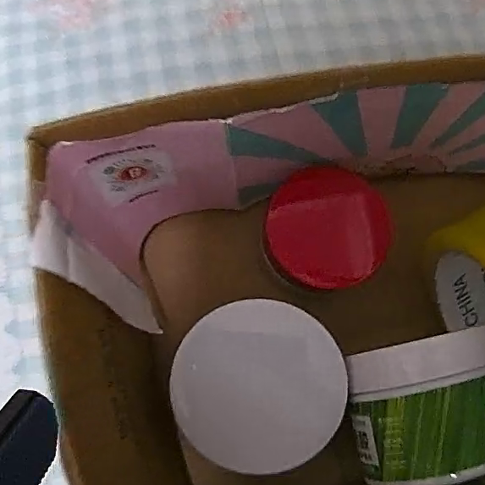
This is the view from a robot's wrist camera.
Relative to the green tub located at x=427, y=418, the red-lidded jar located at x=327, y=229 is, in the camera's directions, 3 centimetres left, 7 centimetres up and 3 centimetres forward.
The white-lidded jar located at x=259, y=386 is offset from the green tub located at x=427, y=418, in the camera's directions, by 6 centimetres left, 1 centimetre up and 2 centimetres forward.
